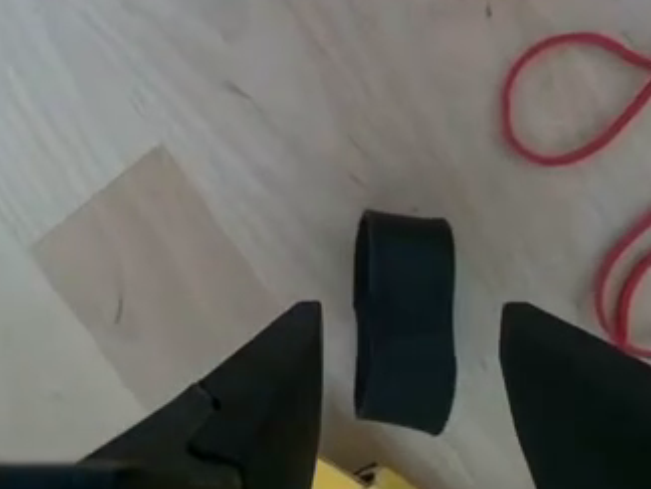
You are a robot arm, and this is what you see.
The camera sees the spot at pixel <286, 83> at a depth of 16cm.
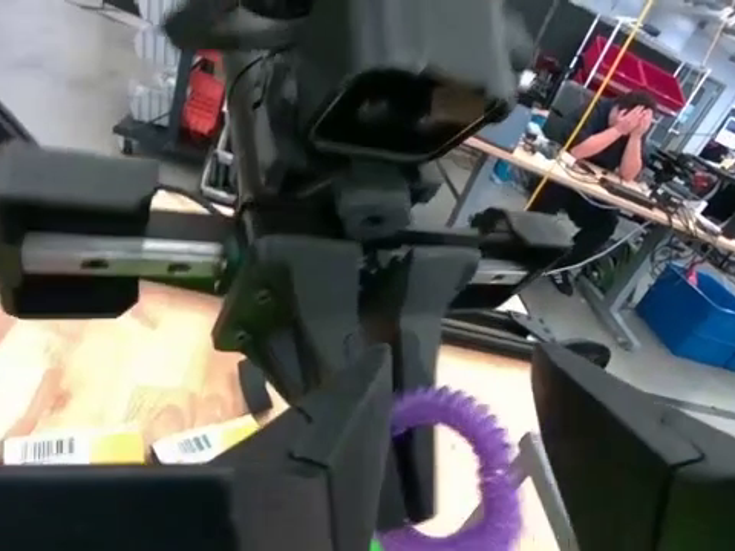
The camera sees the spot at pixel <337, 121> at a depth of 14cm.
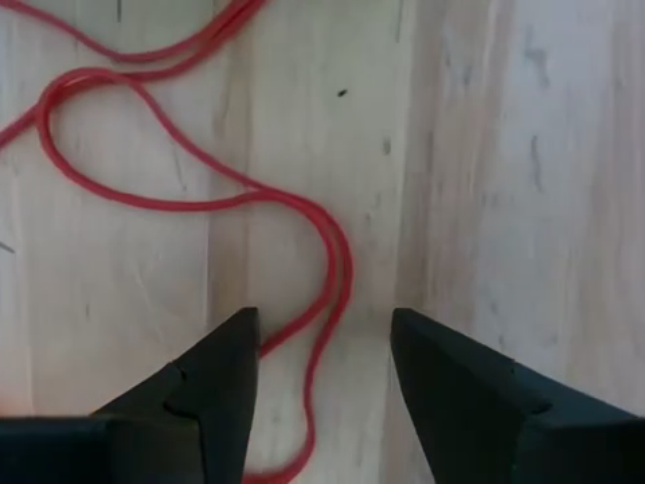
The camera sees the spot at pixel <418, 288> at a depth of 11cm.
